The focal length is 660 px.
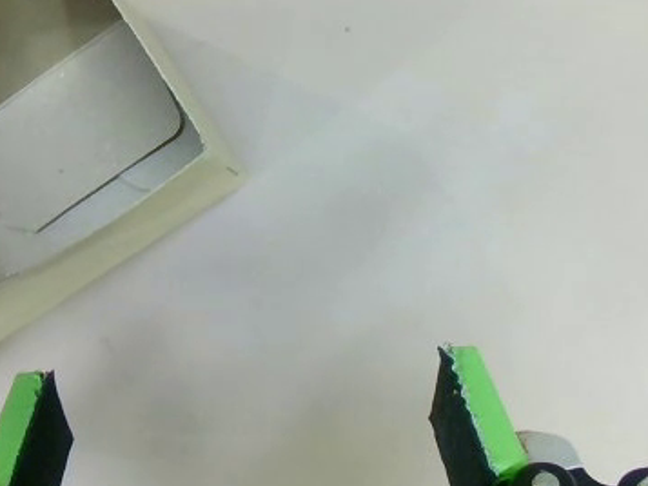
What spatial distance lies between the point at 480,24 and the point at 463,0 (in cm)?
1.1

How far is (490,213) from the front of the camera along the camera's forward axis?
0.24 metres

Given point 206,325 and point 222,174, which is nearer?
point 222,174

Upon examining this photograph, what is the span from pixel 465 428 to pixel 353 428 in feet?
0.42

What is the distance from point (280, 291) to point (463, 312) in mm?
68

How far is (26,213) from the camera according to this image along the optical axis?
0.24 metres

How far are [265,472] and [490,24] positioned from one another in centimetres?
19.1

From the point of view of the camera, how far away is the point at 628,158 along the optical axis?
23.9 cm

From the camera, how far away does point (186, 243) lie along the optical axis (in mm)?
241

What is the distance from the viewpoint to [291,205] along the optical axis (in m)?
0.24

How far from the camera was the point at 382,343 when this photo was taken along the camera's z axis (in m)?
0.24

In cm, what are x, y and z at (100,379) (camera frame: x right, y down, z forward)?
(-8.5, 5.4, 24.0)

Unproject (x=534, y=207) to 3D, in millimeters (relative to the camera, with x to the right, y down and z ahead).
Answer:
(80, -12, 240)

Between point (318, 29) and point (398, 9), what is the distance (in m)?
0.03

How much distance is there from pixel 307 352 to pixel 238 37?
0.12 m

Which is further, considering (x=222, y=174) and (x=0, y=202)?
(x=0, y=202)

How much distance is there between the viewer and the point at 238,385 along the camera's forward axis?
0.786ft

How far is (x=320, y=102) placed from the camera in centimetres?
24.1

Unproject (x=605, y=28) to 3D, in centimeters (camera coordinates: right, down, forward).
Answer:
(11.6, -8.4, 24.1)

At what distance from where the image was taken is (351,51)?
0.792 ft
